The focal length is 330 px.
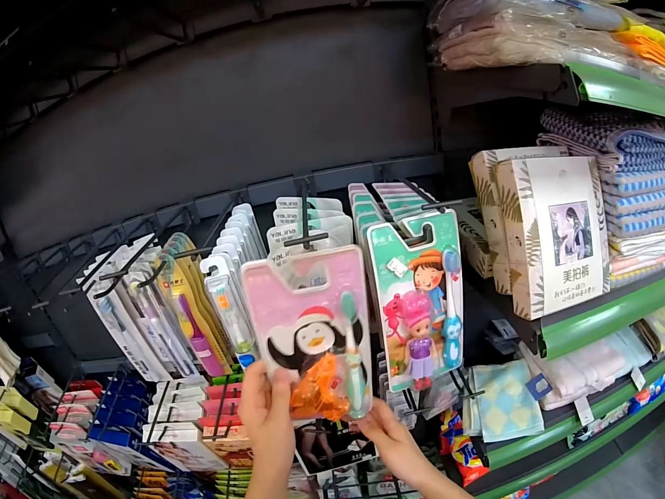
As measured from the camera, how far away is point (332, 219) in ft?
1.330

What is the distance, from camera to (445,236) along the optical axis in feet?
1.089

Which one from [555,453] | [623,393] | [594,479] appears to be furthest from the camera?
[594,479]

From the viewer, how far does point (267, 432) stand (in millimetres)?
270

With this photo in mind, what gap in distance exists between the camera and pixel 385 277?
0.322m

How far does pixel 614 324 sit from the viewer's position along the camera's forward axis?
1.026 feet

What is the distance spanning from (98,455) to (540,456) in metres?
1.122

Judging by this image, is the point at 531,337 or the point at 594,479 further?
the point at 594,479

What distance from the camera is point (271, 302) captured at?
275 mm

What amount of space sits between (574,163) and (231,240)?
1.378ft

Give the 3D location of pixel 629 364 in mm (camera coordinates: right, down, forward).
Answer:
(688, 247, 504)

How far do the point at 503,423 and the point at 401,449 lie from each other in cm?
31.4

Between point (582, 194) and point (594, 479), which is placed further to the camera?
point (594, 479)

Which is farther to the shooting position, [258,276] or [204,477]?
[204,477]

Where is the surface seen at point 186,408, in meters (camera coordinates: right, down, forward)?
(-0.277, 0.296, 0.535)

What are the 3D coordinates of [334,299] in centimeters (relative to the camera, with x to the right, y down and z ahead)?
(0.2, 4.2, 28.4)

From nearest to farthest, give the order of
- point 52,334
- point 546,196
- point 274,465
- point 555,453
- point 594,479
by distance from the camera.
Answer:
point 274,465, point 546,196, point 52,334, point 555,453, point 594,479

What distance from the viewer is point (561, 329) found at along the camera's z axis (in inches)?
12.29

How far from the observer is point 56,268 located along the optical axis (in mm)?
471

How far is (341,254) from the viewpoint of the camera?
0.277 metres

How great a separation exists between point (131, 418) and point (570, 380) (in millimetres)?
872

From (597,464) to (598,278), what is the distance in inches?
52.15

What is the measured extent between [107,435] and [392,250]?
62.9 cm
